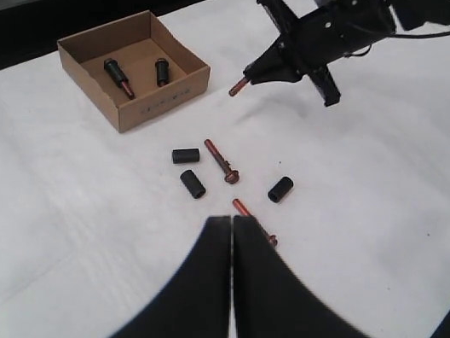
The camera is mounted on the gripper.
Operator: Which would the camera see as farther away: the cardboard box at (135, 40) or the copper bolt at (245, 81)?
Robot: It's the cardboard box.
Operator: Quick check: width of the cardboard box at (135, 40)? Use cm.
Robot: Looks like 15.2 cm.
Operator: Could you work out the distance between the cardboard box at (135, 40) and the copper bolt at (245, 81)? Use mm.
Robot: It's about 230 mm.
